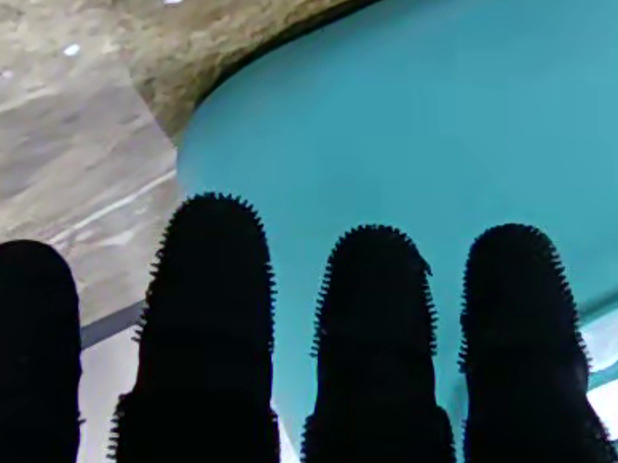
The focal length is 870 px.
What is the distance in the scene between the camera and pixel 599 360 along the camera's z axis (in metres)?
0.186

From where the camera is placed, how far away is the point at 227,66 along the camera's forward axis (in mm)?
226

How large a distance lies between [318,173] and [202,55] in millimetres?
40

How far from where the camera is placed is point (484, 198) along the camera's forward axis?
7.80 inches

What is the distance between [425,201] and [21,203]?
0.123 meters

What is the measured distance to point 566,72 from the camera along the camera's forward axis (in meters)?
0.207

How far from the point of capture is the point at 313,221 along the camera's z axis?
8.12 inches

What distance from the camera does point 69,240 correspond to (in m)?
0.319

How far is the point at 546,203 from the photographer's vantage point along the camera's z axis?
0.645 feet

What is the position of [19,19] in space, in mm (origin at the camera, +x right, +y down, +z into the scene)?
(-51, -38, 162)

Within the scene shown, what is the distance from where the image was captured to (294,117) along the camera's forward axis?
211 mm

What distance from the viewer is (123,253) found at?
36.9 cm

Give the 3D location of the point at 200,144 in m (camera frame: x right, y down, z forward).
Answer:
(-0.027, -0.022, 0.229)

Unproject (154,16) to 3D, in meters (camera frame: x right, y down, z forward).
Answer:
(-0.031, -0.044, 0.184)
